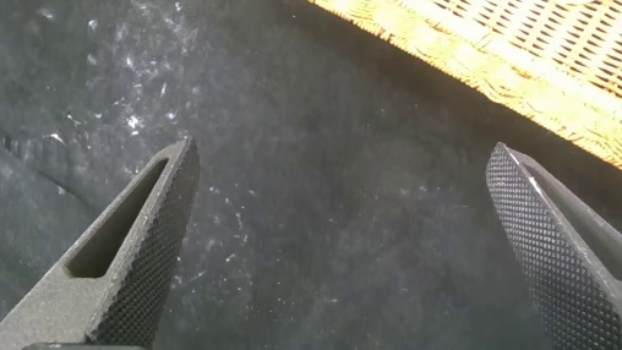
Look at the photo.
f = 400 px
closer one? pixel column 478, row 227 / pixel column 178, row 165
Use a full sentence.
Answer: Of the two, pixel column 478, row 227 and pixel column 178, row 165, the one nearest the camera is pixel column 178, row 165.
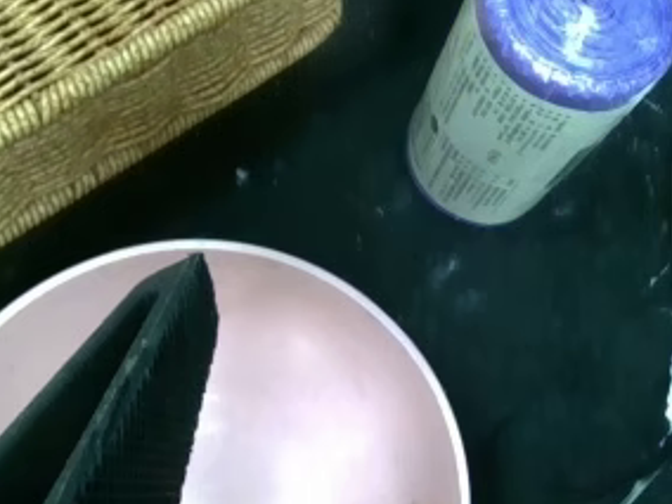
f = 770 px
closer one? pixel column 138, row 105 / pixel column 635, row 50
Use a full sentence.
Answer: Of the two, pixel column 138, row 105 and pixel column 635, row 50, the one nearest the camera is pixel column 635, row 50.
